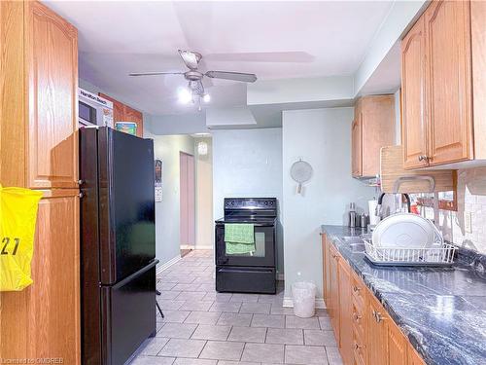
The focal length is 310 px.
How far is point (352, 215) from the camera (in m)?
3.160
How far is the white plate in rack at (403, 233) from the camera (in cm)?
171.4
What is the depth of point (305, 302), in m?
3.083
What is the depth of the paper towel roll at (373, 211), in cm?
288.3
